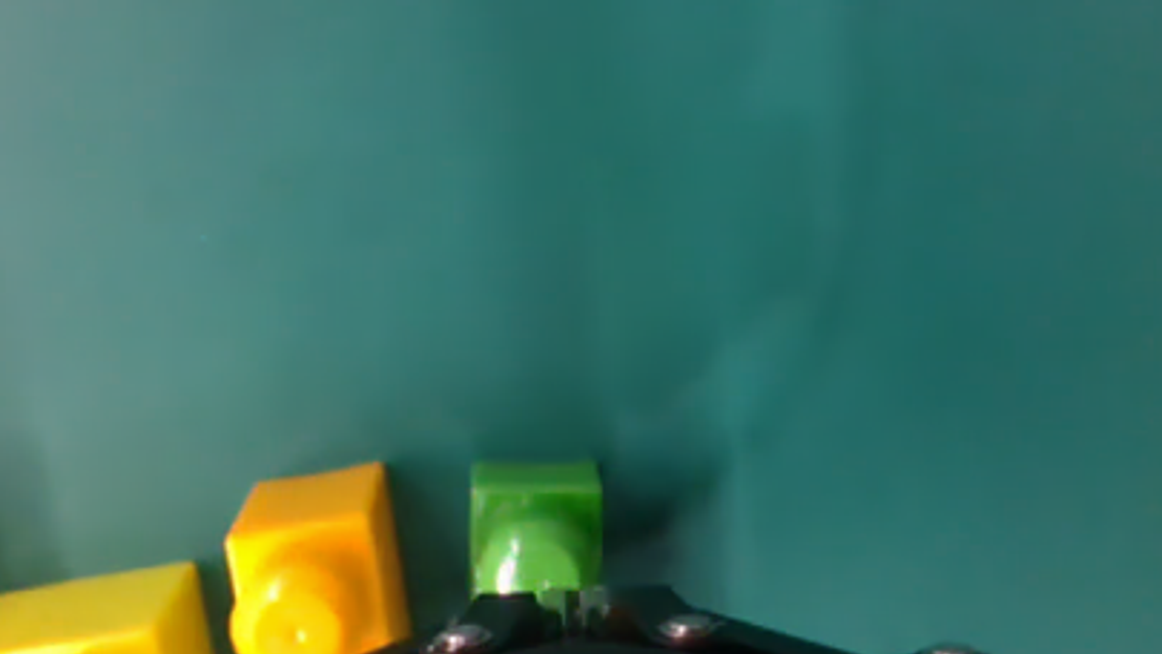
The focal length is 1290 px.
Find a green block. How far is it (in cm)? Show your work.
Location: (537, 500)
Edges: (471, 527), (601, 527)
Span in the image = 601 - 471 = 130 px
Actual span ≈ 3.0 cm
Distance from the camera = focal length · actual span / span in the image = 1290 · 3.0 / 130 = 29.8 cm
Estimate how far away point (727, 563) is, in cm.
33.1
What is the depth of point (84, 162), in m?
0.30
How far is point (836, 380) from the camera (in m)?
0.32
